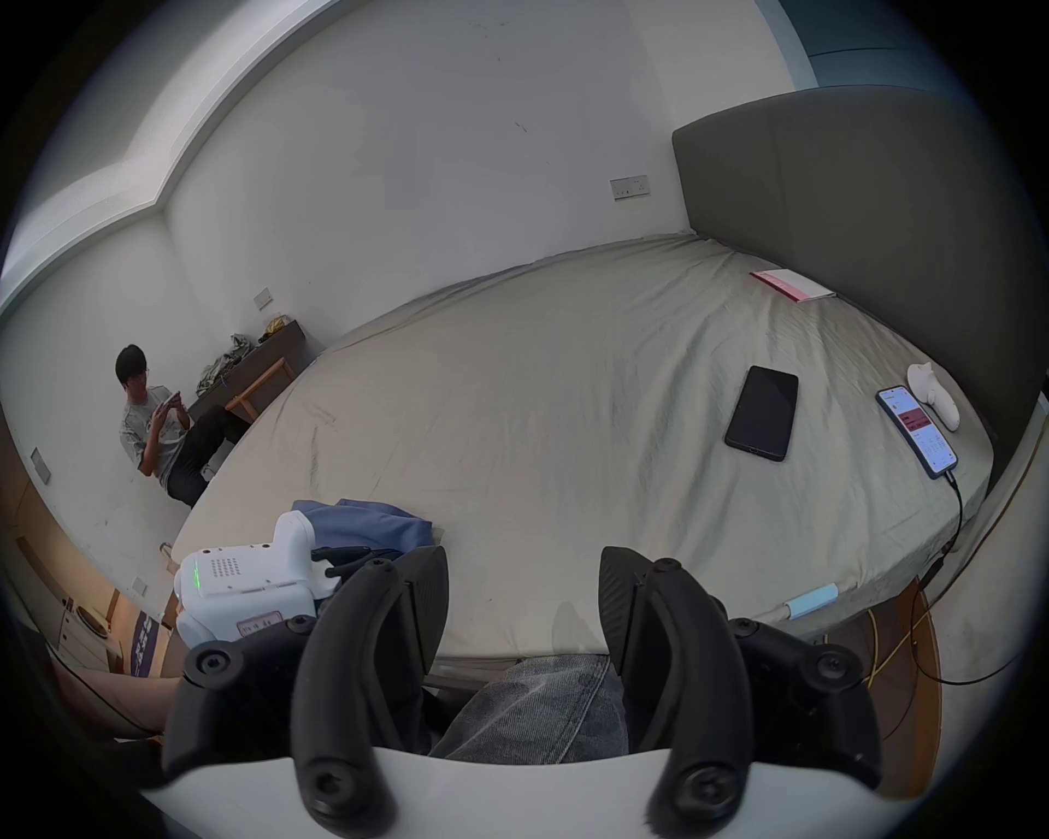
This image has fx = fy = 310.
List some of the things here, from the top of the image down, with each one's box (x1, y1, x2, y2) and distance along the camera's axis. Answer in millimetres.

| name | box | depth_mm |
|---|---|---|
| white wall socket | [610, 175, 650, 200] | 1066 |
| blue folded cloth | [292, 499, 433, 553] | 311 |

